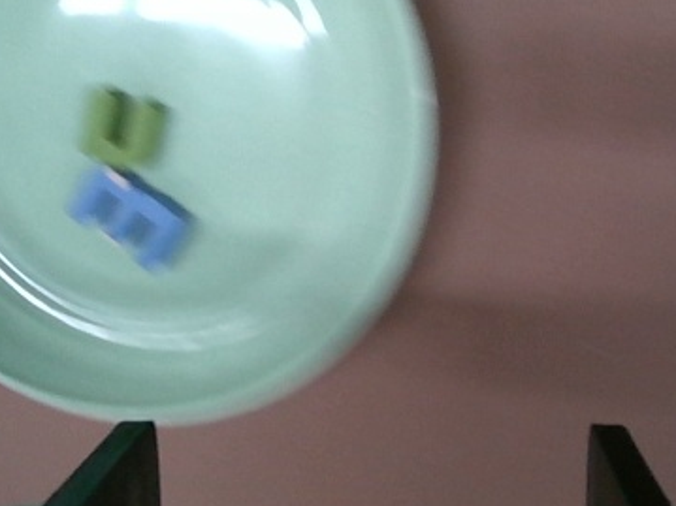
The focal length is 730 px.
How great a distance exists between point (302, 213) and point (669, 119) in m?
0.12

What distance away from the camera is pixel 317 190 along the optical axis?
24.2 centimetres

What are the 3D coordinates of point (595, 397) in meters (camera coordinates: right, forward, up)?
(0.089, 0.248, -0.050)

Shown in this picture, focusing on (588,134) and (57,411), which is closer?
(588,134)

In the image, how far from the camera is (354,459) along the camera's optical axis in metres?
0.27

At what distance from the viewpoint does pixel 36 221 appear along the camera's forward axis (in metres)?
0.27

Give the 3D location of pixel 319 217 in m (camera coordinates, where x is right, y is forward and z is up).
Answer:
(-0.006, 0.244, 0.012)

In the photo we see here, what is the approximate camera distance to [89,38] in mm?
245

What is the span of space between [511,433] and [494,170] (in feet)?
0.31

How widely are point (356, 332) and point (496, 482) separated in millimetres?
81

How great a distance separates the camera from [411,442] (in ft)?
0.88

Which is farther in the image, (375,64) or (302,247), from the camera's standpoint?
(302,247)

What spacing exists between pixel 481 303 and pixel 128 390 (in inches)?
4.89

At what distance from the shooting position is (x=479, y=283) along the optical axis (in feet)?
0.80

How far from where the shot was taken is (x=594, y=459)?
14.2 cm

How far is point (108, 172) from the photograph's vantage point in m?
0.25

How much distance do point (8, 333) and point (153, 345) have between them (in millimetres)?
51

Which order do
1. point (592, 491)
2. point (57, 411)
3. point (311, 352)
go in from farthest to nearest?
1. point (57, 411)
2. point (311, 352)
3. point (592, 491)

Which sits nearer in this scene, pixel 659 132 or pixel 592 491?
pixel 592 491

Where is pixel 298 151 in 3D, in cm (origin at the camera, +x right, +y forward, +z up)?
(-1.3, 24.1, 3.4)

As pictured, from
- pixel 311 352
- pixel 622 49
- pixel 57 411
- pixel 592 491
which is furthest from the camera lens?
pixel 57 411

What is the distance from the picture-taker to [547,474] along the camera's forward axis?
0.854ft

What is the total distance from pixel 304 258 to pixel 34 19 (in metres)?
0.12
